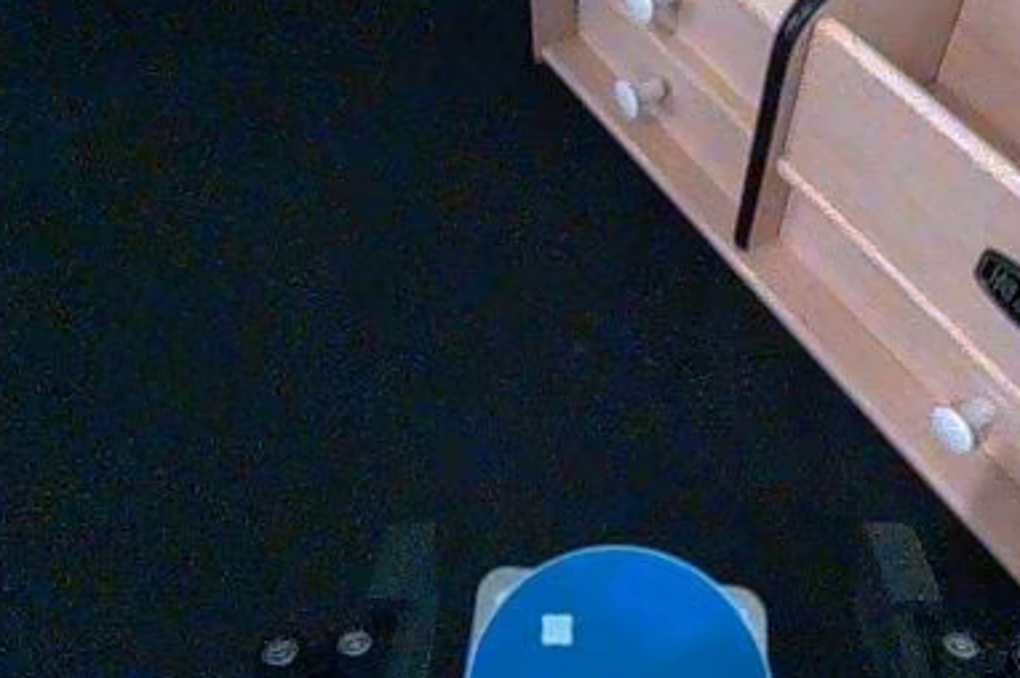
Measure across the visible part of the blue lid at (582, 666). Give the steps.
True size ≈ 5.1 cm
Opposite edges: (469, 676), (762, 652)
Size in the image = √((762 − 469)² + (676 − 652)²) = 294 px
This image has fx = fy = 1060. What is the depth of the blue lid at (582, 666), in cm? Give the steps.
Depth = focal length × true size / size in the image = 1060 × 5.1 / 294 = 18.4 cm
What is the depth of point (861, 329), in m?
0.29
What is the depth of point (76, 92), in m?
0.35
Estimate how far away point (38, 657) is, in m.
0.23
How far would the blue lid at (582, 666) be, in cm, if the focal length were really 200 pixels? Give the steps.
Depth = focal length × true size / size in the image = 200 × 5.1 / 294 = 3.5 cm
